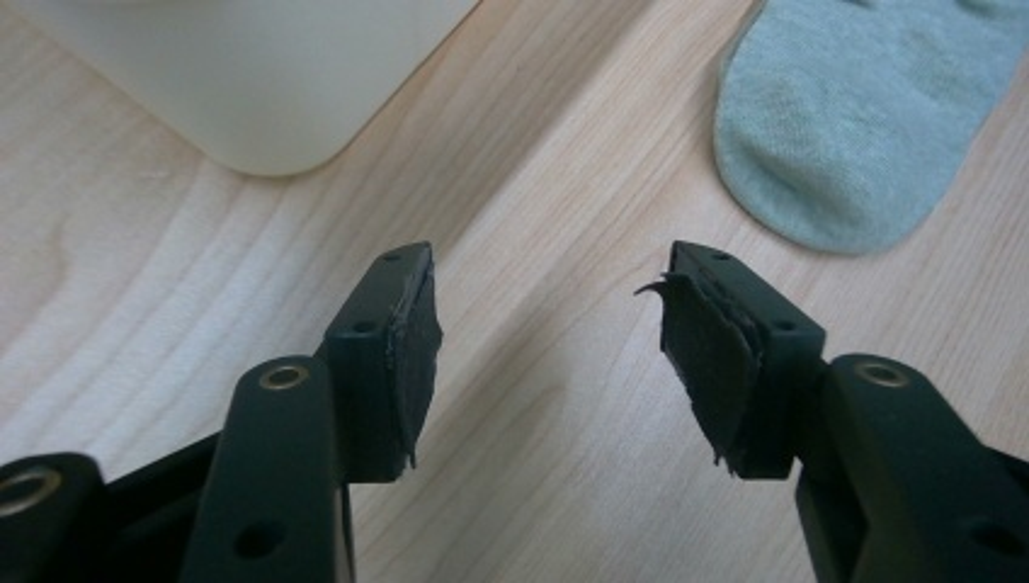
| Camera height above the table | 14.6cm |
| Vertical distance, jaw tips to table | 3.7cm |
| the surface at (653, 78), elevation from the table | 0.0cm |
